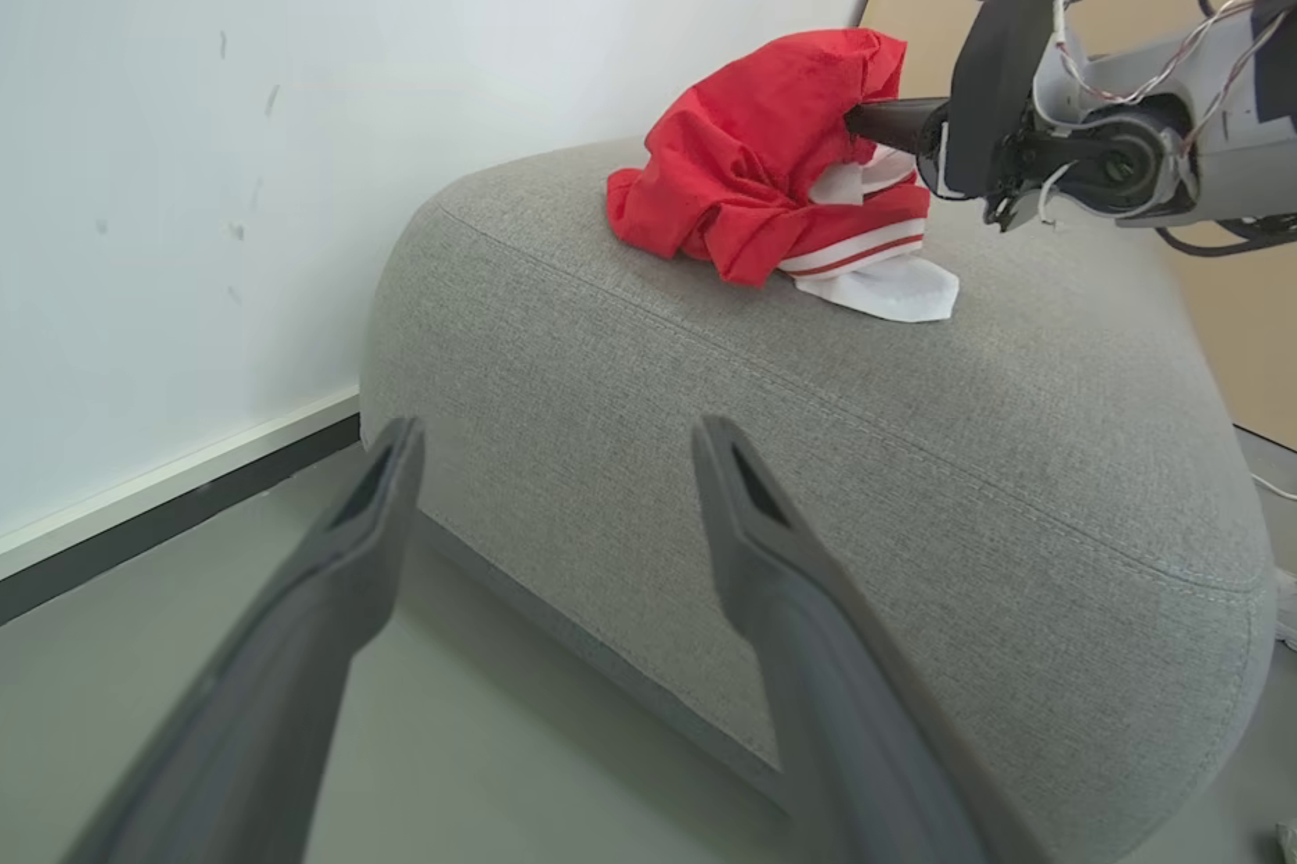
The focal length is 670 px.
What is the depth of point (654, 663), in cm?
42.5
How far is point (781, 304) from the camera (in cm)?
37.0
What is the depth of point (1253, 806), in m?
0.560
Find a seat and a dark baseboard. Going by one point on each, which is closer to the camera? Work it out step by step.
Seat: pixel (886, 439), depth ≈ 32.8 cm
Dark baseboard: pixel (15, 588), depth ≈ 46.9 cm
Compare the depths: 32.8 < 46.9
Answer: seat
